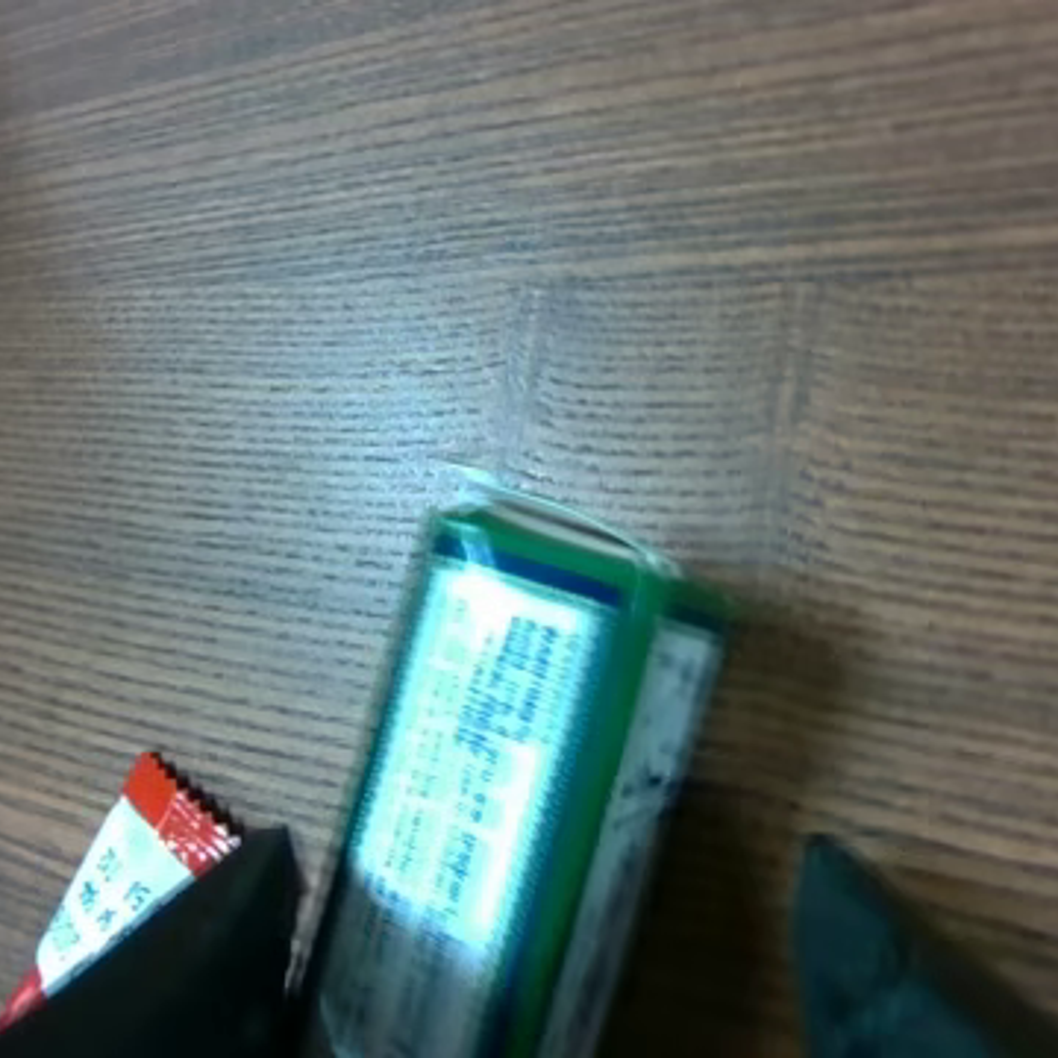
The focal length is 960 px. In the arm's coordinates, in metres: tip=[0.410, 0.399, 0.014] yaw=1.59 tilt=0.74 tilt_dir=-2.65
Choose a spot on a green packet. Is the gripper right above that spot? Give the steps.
Green packet: pixel (556, 662)
Going straight down, the gripper lands at: (541, 876)
Gap right in the image ≈ 0.008 m
Gap up in the image ≈ 0.020 m
Image right, in the arm's axes = (cos(yaw), sin(yaw)) = (cos(1.59), sin(1.59)) = (-0.019, 1.000)
Image up, in the arm's axes = (-sin(yaw), cos(yaw)) = (-1.000, -0.019)
Move = gap right * image right + gap up * image up = 0.008 * (-0.019, 1.000) + 0.020 * (-1.000, -0.019) = (-0.020, 0.008) m
Goal = tip + move = (0.410, 0.399) + (-0.020, 0.008) = (0.390, 0.407) m
Distance to move = sqrt((-0.020)^2 + 0.008^2) = 0.022 m
Lined up (within 0.02 m)? 0.022 >= 0.02, so no
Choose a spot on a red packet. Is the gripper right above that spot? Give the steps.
Red packet: pixel (163, 839)
Going straight down, the gripper lands at: (541, 876)
Gap right in the image ≈ -0.067 m
Gap up in the image ≈ -0.001 m
Image right, in the arm's axes = (cos(yaw), sin(yaw)) = (cos(1.59), sin(1.59)) = (-0.019, 1.000)
Image up, in the arm's axes = (-sin(yaw), cos(yaw)) = (-1.000, -0.019)
Move = gap right * image right + gap up * image up = -0.067 * (-0.019, 1.000) + (-0.001) * (-1.000, -0.019) = (0.002, -0.067) m
Goal = tip + move = (0.410, 0.399) + (0.002, -0.067) = (0.412, 0.332) m
Distance to move = sqrt(0.002^2 + (-0.067)^2) = 0.067 m
Lined up (within 0.02 m)? 0.067 >= 0.02, so no
